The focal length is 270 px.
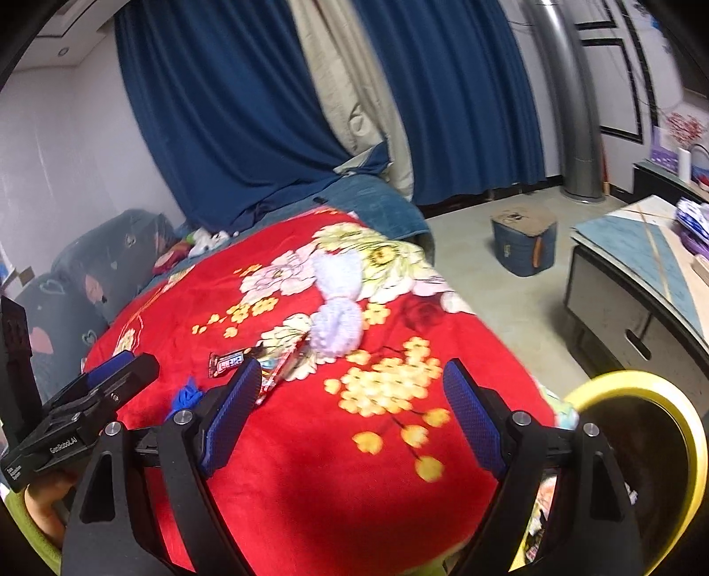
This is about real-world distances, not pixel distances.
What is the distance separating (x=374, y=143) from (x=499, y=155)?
95.7 cm

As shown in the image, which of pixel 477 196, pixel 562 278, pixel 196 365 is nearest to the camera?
pixel 196 365

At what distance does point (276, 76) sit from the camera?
3.924 feet

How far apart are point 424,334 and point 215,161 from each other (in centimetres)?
167.1

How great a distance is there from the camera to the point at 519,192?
69.54 inches

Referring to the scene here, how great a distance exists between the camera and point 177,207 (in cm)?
160.7

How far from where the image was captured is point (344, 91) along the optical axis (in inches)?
49.29

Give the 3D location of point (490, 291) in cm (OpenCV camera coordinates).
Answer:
(60.8, 0.1, 108.9)

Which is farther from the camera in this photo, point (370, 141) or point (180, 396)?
point (370, 141)

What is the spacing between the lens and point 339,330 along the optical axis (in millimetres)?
257

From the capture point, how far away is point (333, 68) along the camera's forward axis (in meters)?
1.173

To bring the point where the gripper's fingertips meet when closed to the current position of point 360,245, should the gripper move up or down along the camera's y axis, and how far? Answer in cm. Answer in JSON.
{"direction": "up", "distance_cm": 10.5}

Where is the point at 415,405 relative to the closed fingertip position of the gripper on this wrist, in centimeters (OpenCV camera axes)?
(4.7, 5.1, 6.3)

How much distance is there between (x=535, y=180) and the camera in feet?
5.377

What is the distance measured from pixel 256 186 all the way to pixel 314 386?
1548 mm

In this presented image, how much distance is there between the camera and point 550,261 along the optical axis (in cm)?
102.9

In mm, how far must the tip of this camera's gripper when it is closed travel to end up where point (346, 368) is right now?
125

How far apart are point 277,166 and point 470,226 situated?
1284 millimetres

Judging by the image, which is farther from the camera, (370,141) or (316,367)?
(370,141)

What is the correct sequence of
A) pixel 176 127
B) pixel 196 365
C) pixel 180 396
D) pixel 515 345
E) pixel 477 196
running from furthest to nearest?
pixel 477 196
pixel 176 127
pixel 515 345
pixel 196 365
pixel 180 396

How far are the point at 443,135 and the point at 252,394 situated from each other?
73.30 inches

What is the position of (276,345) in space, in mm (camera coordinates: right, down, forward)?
(-89, 64, 308)

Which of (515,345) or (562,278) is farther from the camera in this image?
(562,278)

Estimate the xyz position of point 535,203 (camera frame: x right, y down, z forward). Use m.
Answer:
(1.352, -0.651, 1.603)

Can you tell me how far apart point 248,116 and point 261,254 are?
131.8 centimetres

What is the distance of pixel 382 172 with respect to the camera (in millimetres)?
1447

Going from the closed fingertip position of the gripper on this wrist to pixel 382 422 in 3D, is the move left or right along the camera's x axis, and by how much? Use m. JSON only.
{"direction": "right", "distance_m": 0.021}
